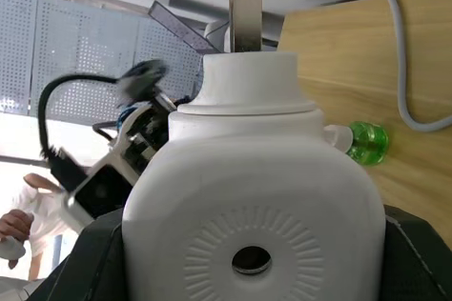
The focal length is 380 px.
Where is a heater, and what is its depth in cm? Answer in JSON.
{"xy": [252, 250], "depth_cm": 8.1}
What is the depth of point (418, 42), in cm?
34.8
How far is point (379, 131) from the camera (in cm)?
36.9
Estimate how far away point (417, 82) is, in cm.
34.6
